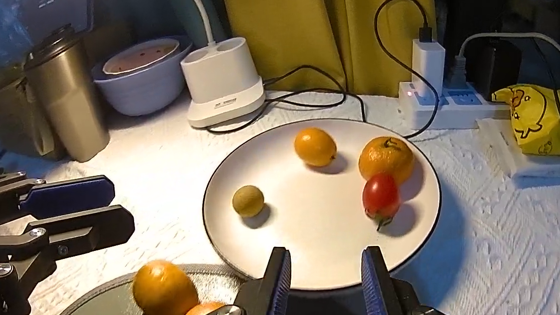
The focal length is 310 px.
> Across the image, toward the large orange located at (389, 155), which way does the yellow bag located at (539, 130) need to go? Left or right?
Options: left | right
left
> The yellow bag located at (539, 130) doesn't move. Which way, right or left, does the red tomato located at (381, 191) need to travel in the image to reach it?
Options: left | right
right
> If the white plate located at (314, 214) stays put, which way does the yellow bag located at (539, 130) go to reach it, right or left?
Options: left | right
left
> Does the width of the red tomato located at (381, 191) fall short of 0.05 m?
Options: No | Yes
Yes
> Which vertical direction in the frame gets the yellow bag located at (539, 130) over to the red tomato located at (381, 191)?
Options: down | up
down
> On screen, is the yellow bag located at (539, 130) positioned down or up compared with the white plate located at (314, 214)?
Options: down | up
up
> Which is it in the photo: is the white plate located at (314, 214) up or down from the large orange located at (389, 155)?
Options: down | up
down
